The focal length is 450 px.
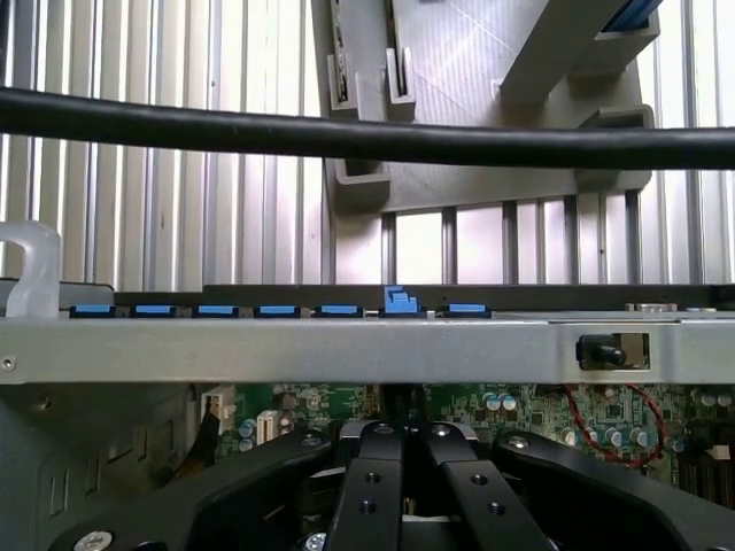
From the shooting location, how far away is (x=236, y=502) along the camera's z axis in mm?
86

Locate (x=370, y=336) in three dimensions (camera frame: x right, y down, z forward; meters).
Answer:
(0.001, 0.015, 0.121)

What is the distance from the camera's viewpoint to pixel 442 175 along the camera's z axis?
0.293 metres

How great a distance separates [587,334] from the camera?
0.397 ft

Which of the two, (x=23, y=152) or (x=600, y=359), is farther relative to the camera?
(x=23, y=152)

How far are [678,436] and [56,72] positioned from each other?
462mm

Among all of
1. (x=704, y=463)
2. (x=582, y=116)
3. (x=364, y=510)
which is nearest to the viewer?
(x=364, y=510)

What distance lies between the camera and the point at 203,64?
30.5 cm

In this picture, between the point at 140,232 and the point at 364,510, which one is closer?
the point at 364,510

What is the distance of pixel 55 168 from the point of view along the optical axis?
0.304 m

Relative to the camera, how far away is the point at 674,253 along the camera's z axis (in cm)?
29.2

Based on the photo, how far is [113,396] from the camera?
18.3 cm

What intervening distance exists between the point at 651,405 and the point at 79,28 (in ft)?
1.449

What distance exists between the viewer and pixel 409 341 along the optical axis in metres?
0.121

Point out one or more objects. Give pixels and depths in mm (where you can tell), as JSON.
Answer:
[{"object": "black cable", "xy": [345, 136]}, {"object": "grey holder", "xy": [482, 114], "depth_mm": 293}, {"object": "green board", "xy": [517, 408], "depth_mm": 268}]

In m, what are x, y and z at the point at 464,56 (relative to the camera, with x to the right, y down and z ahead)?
(0.065, -0.148, 0.297)

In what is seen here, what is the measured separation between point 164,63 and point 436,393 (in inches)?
11.14

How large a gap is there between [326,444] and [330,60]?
0.247 meters
